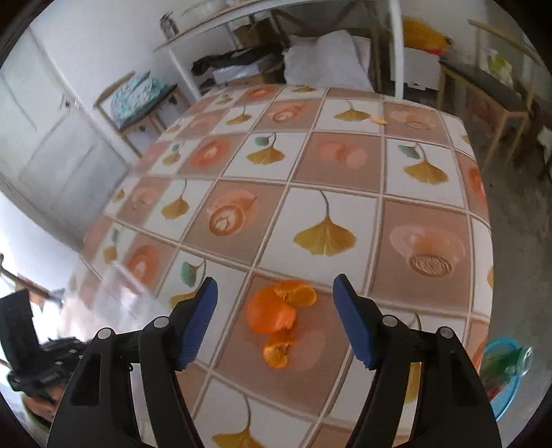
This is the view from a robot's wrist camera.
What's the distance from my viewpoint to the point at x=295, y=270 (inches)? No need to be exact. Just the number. 7
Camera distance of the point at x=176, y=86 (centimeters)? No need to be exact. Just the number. 107
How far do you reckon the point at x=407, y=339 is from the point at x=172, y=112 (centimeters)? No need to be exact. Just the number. 195
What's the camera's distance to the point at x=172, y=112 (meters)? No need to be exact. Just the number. 1.45
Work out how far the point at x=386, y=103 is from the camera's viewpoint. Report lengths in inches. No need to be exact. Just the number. 11
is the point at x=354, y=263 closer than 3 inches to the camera No.
